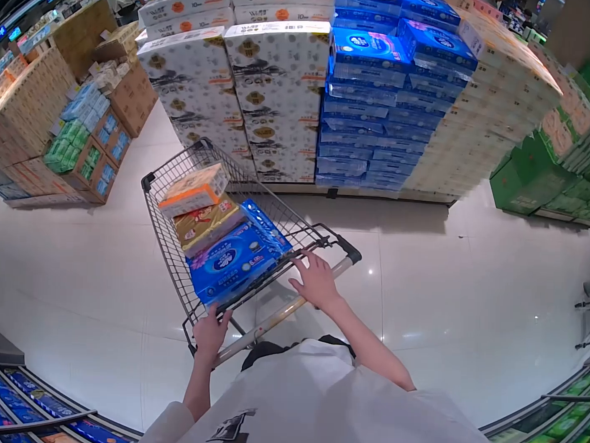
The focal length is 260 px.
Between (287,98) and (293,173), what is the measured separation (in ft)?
1.97

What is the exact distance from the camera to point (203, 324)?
584 mm

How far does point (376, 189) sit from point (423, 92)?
758 mm

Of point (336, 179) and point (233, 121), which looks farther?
point (336, 179)

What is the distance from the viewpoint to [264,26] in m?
0.68

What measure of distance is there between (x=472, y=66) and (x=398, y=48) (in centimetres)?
29.4

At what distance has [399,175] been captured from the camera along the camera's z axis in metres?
1.39

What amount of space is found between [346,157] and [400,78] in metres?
0.56

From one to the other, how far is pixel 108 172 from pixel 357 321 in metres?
2.25

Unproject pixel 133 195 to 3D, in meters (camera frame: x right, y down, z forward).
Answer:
(-1.364, -0.237, 1.867)

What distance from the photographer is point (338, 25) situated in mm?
786

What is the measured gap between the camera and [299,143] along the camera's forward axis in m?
1.29

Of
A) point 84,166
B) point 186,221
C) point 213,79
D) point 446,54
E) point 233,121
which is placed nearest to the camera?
point 446,54

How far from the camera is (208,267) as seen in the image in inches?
31.52

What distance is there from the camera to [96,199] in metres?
1.69

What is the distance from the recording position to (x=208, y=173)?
99.5cm

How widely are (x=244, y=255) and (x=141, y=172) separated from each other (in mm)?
1691

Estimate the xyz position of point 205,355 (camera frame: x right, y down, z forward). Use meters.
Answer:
(-0.207, 0.307, 0.509)

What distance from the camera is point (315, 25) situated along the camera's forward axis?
26.36 inches

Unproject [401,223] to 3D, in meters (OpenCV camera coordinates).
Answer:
(0.761, 0.005, 1.729)

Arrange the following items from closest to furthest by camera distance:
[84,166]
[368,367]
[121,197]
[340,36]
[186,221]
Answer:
[368,367], [340,36], [186,221], [84,166], [121,197]

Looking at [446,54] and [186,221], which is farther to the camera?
[186,221]

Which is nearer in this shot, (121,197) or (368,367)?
(368,367)
